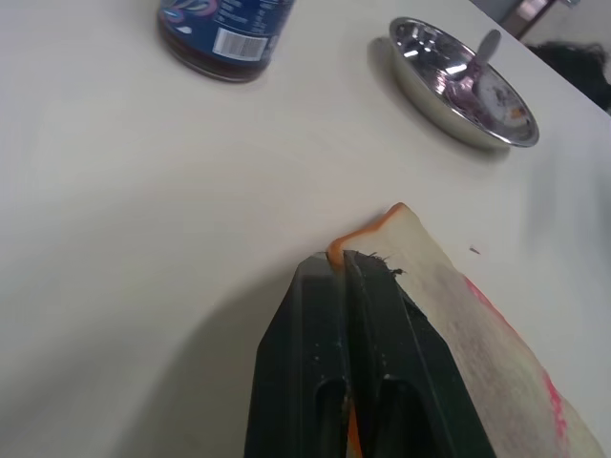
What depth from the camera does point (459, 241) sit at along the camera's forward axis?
20.2 cm

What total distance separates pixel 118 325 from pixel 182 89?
11.3cm

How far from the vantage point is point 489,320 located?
5.83 inches

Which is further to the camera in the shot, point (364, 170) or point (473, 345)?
point (364, 170)

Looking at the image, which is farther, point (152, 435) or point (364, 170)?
point (364, 170)

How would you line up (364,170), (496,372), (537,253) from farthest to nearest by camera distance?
(537,253) → (364,170) → (496,372)

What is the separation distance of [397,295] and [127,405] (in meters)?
0.07

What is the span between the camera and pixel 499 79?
324 millimetres

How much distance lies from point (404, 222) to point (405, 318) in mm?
98

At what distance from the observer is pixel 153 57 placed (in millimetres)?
173

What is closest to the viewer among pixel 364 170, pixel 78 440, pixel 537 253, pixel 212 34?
pixel 78 440

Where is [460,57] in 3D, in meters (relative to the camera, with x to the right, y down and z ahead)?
(0.135, -0.151, 0.328)

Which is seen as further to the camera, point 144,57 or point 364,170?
point 364,170

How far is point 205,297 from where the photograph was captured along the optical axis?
116 mm

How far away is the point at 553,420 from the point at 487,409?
0.116 feet

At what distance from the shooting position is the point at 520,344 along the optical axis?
151 mm

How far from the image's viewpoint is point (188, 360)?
0.343ft

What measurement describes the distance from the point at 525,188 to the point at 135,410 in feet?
0.97

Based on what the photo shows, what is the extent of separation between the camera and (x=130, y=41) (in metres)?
0.17

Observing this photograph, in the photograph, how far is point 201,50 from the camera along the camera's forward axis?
17.1cm

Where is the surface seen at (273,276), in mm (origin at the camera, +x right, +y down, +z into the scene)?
(-11, 16, 131)

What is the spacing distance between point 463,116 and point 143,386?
0.788 ft

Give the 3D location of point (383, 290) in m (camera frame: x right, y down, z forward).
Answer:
(0.015, 0.012, 0.074)
